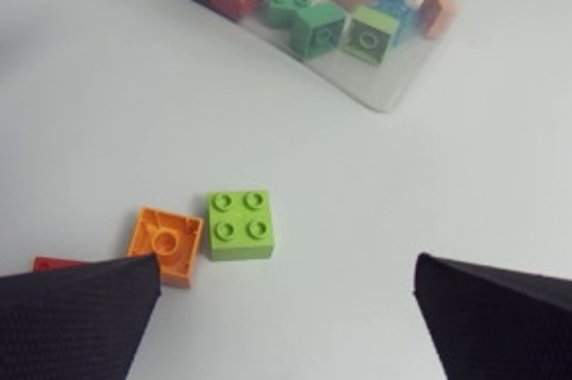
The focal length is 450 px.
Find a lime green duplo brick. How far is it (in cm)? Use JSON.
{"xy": [238, 214], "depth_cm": 22.4}
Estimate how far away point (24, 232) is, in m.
0.215
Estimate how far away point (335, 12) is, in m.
0.262
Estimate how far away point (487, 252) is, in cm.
25.3
